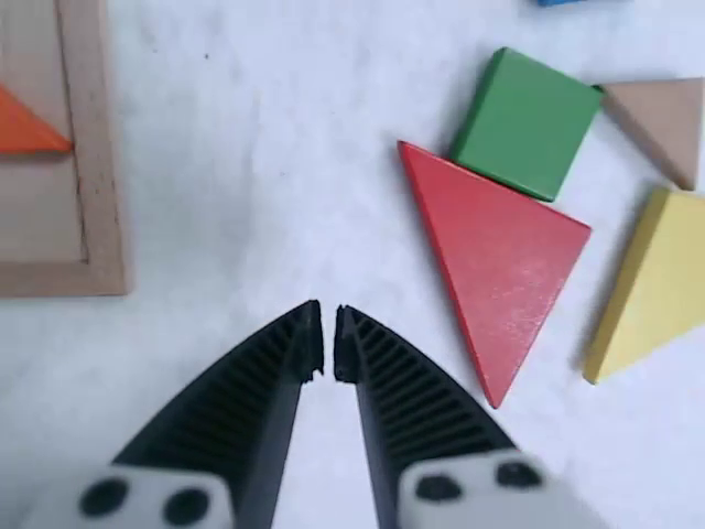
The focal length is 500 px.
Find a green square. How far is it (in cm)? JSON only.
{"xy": [527, 120], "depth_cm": 15.1}
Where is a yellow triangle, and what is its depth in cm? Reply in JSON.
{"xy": [655, 285], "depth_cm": 16.6}
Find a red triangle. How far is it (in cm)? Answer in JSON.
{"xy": [497, 258], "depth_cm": 15.8}
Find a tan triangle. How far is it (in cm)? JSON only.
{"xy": [662, 127], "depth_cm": 15.6}
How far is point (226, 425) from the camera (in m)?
0.091
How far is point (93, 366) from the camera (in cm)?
16.3
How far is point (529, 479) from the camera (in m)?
0.076
